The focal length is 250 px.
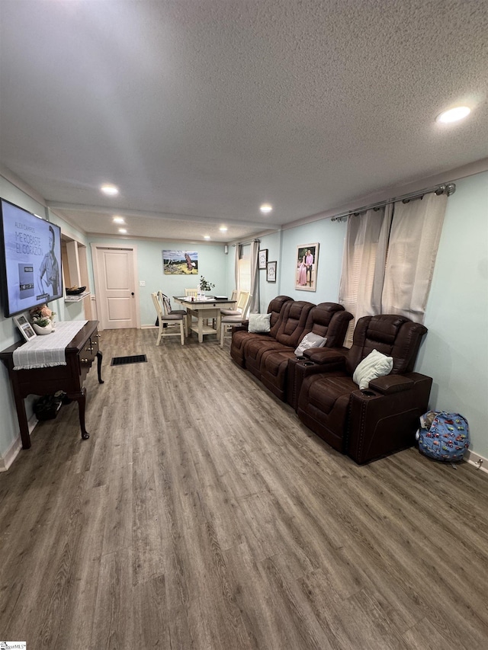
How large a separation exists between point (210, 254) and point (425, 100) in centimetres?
618

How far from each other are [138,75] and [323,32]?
81 centimetres

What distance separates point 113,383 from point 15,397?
1491 millimetres

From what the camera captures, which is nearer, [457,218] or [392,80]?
[392,80]

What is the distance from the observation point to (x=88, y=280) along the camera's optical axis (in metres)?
5.91

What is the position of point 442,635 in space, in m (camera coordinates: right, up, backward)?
(0.83, -1.30, -1.06)

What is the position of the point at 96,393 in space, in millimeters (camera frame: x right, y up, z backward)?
(-1832, -852, -3164)

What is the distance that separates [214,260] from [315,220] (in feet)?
12.7

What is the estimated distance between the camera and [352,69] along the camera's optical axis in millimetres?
1110

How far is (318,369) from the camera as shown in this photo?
2689 mm

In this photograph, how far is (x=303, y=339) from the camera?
3.35 metres

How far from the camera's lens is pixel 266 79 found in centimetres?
118

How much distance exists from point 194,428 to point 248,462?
0.69 meters

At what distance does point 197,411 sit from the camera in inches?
110

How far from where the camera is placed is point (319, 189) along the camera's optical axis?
273 cm

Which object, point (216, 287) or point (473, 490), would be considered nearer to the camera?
point (473, 490)

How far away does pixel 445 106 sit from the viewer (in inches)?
52.9

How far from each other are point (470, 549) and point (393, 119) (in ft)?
8.09

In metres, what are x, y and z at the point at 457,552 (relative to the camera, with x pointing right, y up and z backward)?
(1.17, -1.25, -1.40)

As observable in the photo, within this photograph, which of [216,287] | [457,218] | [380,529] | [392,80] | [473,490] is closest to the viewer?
[392,80]

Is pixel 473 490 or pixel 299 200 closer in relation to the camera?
pixel 473 490

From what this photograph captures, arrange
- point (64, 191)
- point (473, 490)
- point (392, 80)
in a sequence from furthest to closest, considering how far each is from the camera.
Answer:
1. point (64, 191)
2. point (473, 490)
3. point (392, 80)

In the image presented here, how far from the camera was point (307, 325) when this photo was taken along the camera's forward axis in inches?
144
